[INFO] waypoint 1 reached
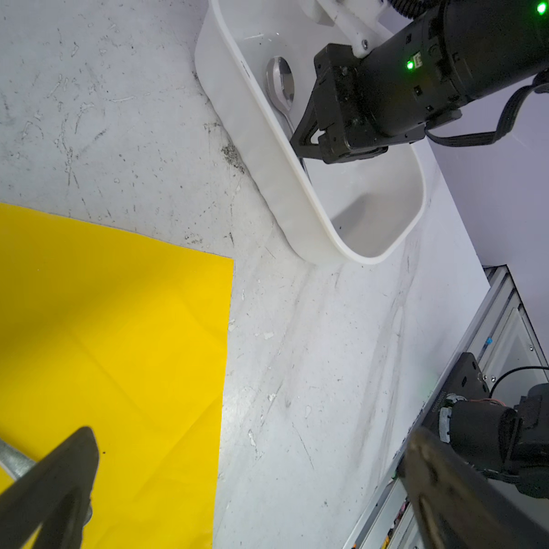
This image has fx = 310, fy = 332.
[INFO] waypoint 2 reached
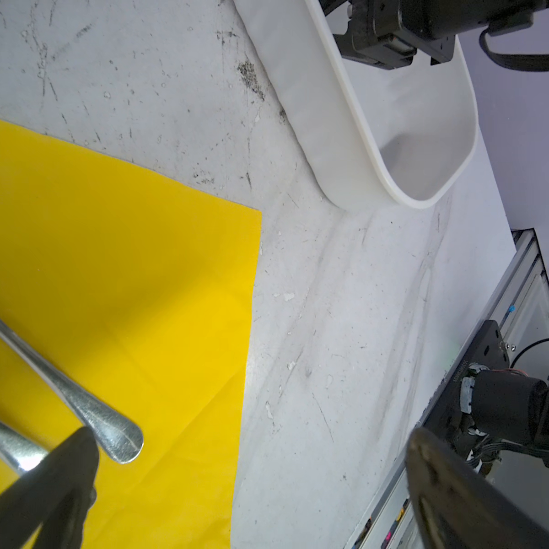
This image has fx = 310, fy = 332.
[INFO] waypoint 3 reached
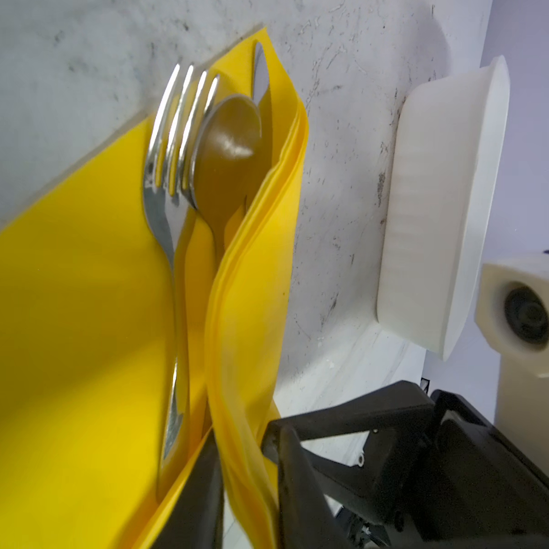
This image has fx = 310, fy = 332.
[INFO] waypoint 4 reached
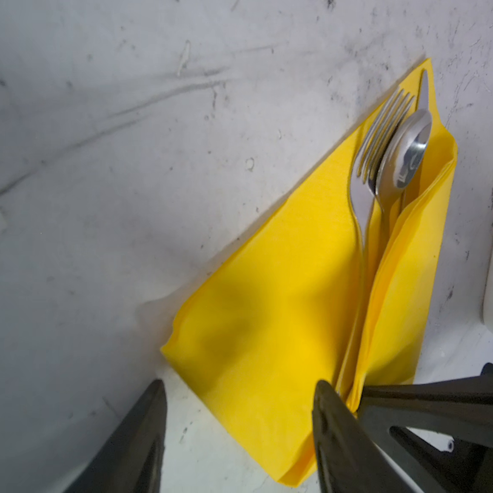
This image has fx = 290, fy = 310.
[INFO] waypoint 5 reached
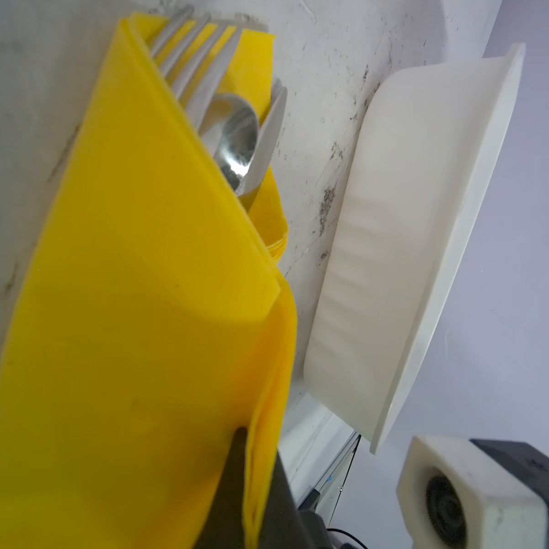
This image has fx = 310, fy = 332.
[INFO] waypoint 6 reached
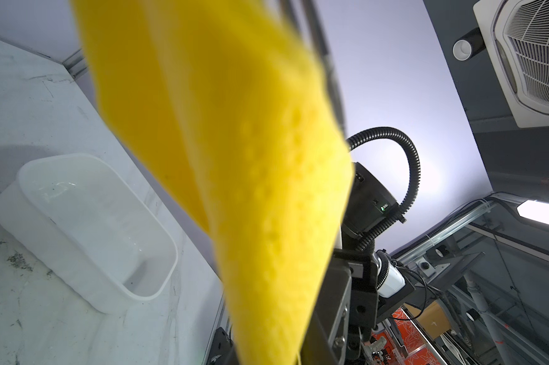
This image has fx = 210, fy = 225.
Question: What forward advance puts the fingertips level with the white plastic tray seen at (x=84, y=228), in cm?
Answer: Something like 23.5 cm.

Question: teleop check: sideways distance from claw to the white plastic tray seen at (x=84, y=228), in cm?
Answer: From here, 33.4 cm left.

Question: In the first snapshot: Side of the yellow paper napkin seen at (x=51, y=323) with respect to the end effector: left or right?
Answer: left

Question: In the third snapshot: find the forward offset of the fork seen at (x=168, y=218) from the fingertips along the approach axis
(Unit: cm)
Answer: It's 5.0 cm.

